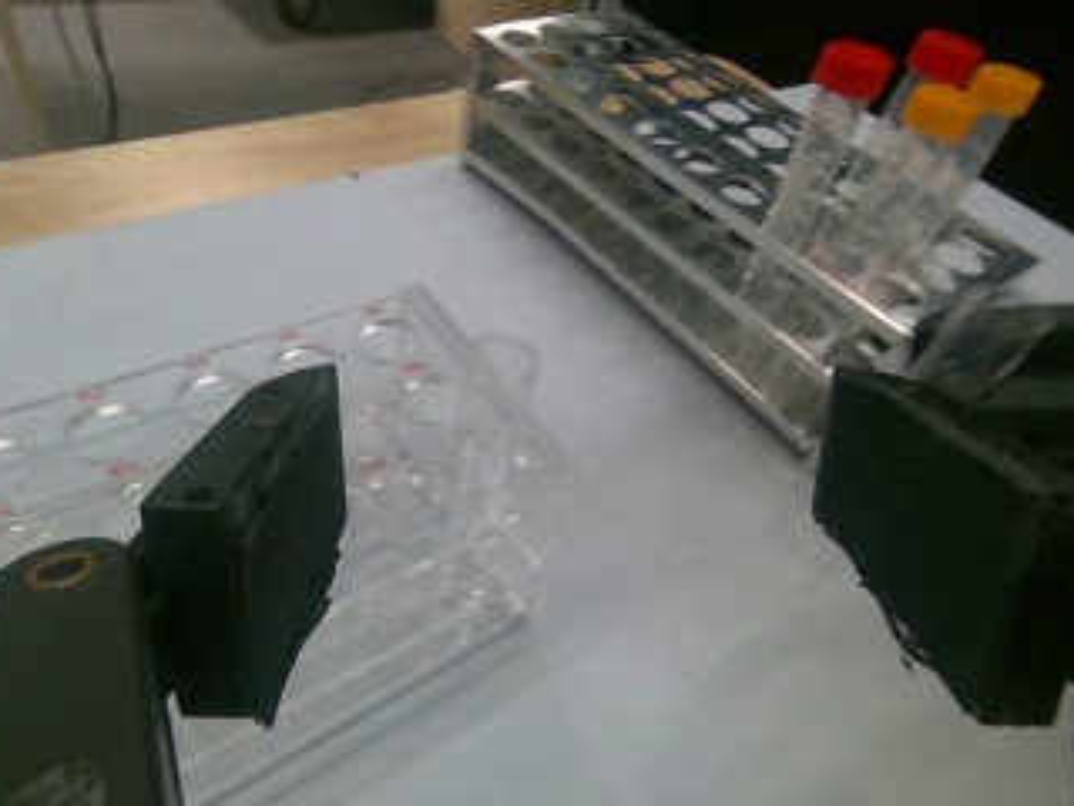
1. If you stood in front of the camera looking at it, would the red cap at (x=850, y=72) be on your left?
Yes
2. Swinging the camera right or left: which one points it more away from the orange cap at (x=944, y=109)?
Left
